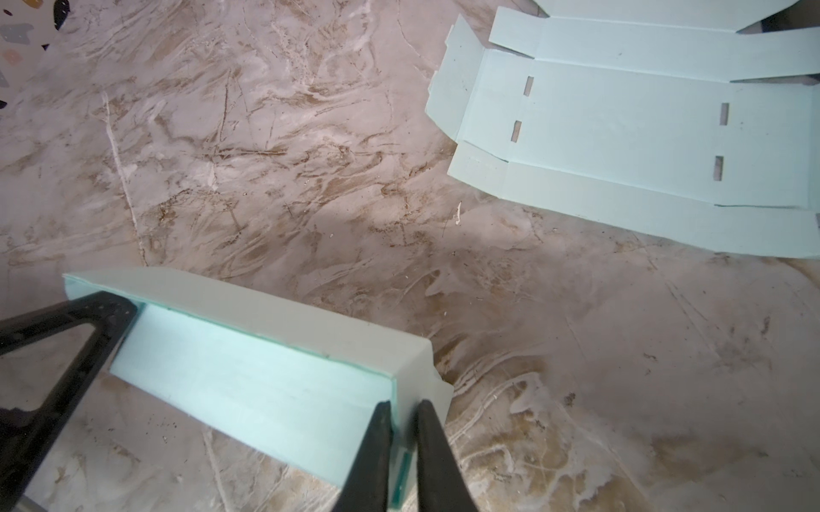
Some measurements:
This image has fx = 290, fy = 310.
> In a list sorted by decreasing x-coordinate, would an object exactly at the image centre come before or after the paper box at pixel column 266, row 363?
Before.
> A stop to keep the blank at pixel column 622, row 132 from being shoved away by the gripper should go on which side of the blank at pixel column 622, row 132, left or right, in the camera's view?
Right.
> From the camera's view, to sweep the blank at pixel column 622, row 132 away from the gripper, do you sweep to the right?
Yes.
